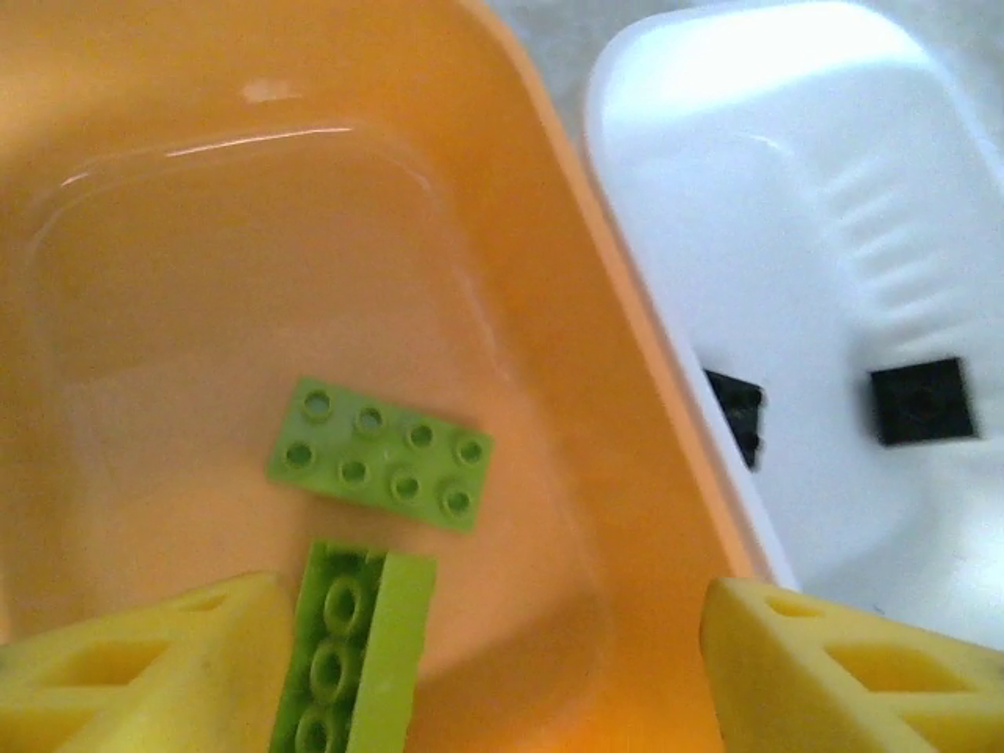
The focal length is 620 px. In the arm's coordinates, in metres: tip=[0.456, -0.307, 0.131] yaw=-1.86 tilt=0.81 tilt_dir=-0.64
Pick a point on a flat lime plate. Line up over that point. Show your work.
Flat lime plate: pixel (378, 455)
Going straight down, the gripper lands at: (396, 588)
Offset right in the picture ≈ -0.005 m
Offset up in the picture ≈ 0.037 m
Picture right, in the arm's axes = (cos(yaw), sin(yaw)) = (cos(-1.86), sin(-1.86)) = (-0.285, -0.958)
Picture up, in the arm's axes = (-sin(yaw), cos(yaw)) = (0.958, -0.285)
Move = offset right × picture right + offset up × picture up = -0.005 × (-0.285, -0.958) + 0.037 × (0.958, -0.285) = (0.037, -0.006) m
Goal = tip + move = (0.456, -0.307) + (0.037, -0.006) = (0.493, -0.313) m
Distance to move = √(0.037² + (-0.006)²) = 0.037 m
Lined up to begin with (within 0.02 m)? 0.037 ≥ 0.02, so no
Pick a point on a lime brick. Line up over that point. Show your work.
Lime brick: pixel (353, 650)
Going straight down, the gripper lands at: (396, 588)
Offset right in the picture ≈ -0.010 m
Offset up in the picture ≈ -0.016 m
Picture right, in the arm's axes = (cos(yaw), sin(yaw)) = (cos(-1.86), sin(-1.86)) = (-0.285, -0.958)
Picture up, in the arm's axes = (-sin(yaw), cos(yaw)) = (0.958, -0.285)
Move = offset right × picture right + offset up × picture up = -0.010 × (-0.285, -0.958) + (-0.016) × (0.958, -0.285) = (-0.012, 0.014) m
Goal = tip + move = (0.456, -0.307) + (-0.012, 0.014) = (0.444, -0.293) m
Distance to move = √((-0.012)² + 0.014²) = 0.018 m
Lined up to begin with (within 0.02 m)? 0.018 < 0.02, so yes
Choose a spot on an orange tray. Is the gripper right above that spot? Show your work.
Orange tray: pixel (190, 206)
Going straight down, the gripper lands at: (396, 588)
Offset right in the picture ≈ -0.068 m
Offset up in the picture ≈ 0.114 m
Picture right, in the arm's axes = (cos(yaw), sin(yaw)) = (cos(-1.86), sin(-1.86)) = (-0.285, -0.958)
Picture up, in the arm's axes = (-sin(yaw), cos(yaw)) = (0.958, -0.285)
Move = offset right × picture right + offset up × picture up = -0.068 × (-0.285, -0.958) + 0.114 × (0.958, -0.285) = (0.129, 0.033) m
Goal = tip + move = (0.456, -0.307) + (0.129, 0.033) = (0.585, -0.274) m
Distance to move = √(0.129² + 0.033²) = 0.133 m
Lined up (within 0.02 m)? 0.133 ≥ 0.02, so no
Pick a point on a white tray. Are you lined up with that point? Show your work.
White tray: pixel (785, 189)
Going straight down, the gripper lands at: (396, 588)
Offset right in the picture ≈ 0.166 m
Offset up in the picture ≈ 0.167 m
Picture right, in the arm's axes = (cos(yaw), sin(yaw)) = (cos(-1.86), sin(-1.86)) = (-0.285, -0.958)
Picture up, in the arm's axes = (-sin(yaw), cos(yaw)) = (0.958, -0.285)
Move = offset right × picture right + offset up × picture up = 0.166 × (-0.285, -0.958) + 0.167 × (0.958, -0.285) = (0.113, -0.207) m
Goal = tip + move = (0.456, -0.307) + (0.113, -0.207) = (0.569, -0.514) m
Distance to move = √(0.113² + (-0.207)²) = 0.236 m
Lined up (within 0.02 m)? 0.236 ≥ 0.02, so no
